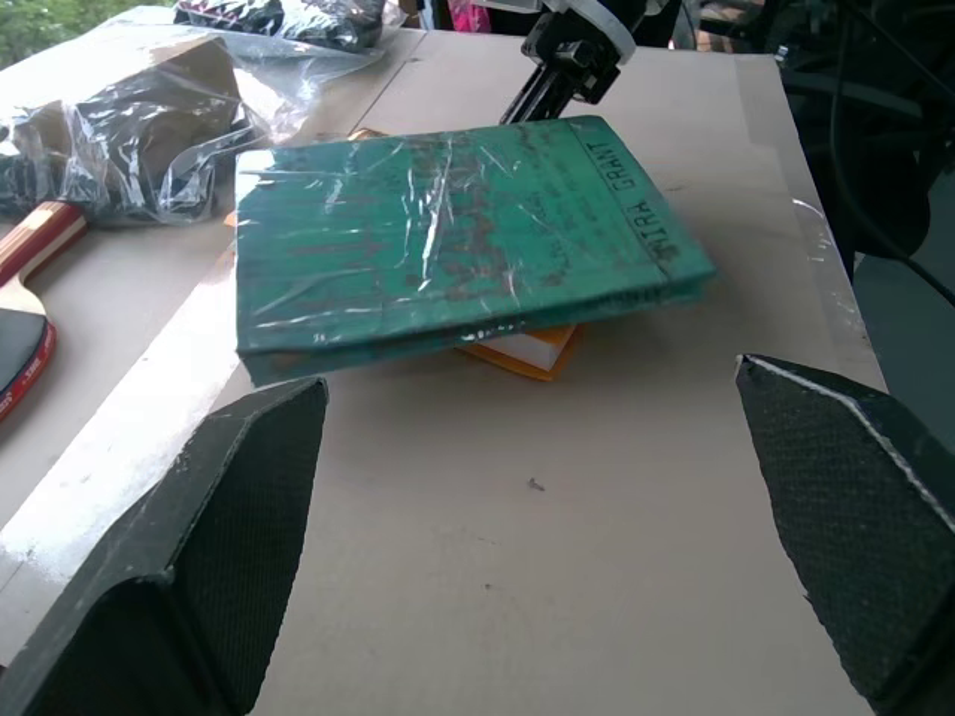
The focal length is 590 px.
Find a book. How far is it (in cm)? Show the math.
Location: (446, 237)
Edge pixels: (236, 273), (658, 191)
Size in the image = sqrt((658 - 236)^2 + (273 - 191)^2) = 430 px
Actual size ≈ 22.3 cm
Depth = focal length * actual size / size in the image = 590 * 22.3 / 430 = 30.6 cm
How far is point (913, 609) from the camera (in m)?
0.06
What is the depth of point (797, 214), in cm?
41.0
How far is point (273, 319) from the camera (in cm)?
25.7
